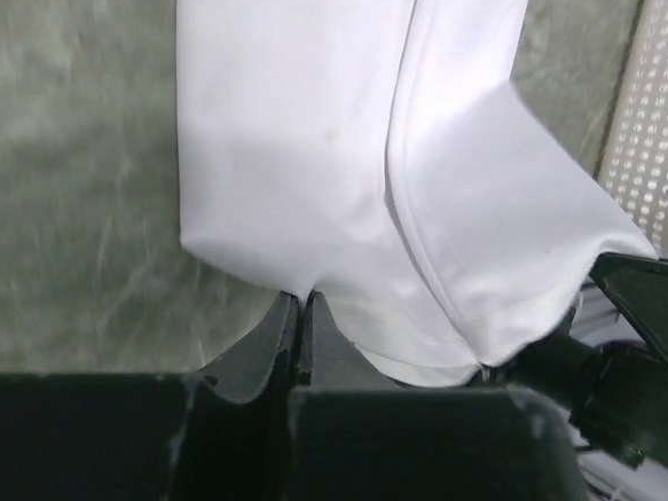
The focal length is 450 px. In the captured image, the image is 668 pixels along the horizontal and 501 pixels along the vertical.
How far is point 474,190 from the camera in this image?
251 mm

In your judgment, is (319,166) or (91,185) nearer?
(91,185)

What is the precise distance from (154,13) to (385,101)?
0.389 ft

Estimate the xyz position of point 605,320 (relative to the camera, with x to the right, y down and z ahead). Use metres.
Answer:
(0.368, 0.095, 0.611)

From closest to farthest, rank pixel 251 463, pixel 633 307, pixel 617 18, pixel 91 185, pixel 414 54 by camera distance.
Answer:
pixel 251 463
pixel 91 185
pixel 633 307
pixel 414 54
pixel 617 18

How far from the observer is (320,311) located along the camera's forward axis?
119mm

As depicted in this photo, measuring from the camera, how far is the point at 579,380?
37.4cm

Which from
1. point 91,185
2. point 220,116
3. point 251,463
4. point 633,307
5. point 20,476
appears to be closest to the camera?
point 20,476

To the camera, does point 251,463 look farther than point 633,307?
No

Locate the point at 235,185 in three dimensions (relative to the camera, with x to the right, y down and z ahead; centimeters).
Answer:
(-4.3, -2.8, 19.4)

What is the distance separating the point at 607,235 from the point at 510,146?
87 mm

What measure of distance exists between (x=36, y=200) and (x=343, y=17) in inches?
5.90

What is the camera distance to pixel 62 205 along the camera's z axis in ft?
0.522

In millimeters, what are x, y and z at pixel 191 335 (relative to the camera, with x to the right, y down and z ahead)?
(-67, 40, 211)

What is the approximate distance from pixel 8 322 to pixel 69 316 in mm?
20

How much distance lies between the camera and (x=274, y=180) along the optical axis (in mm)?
206

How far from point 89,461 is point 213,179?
0.168m

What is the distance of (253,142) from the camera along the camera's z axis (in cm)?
19.6

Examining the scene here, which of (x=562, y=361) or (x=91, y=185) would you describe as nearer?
(x=91, y=185)

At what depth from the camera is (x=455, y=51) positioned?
25.9 cm

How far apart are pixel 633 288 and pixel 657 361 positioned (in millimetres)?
188

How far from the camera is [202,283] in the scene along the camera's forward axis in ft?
0.675

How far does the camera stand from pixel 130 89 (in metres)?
0.162
